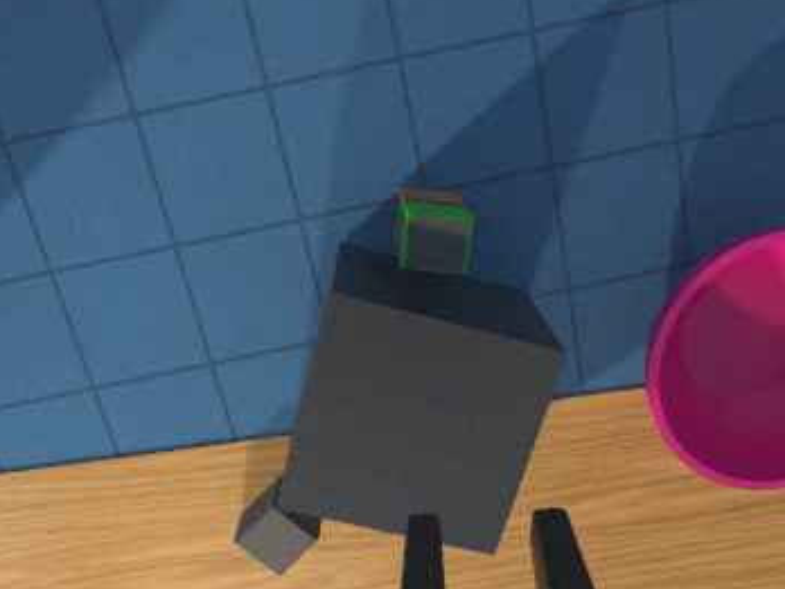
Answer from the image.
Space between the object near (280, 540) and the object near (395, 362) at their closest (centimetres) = 2.2
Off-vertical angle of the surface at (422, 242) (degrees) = 90
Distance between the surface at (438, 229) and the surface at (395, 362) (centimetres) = 3.5
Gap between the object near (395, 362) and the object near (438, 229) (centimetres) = 0.8
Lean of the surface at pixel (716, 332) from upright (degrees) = 90
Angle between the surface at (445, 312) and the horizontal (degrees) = 89
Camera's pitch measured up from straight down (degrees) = 15
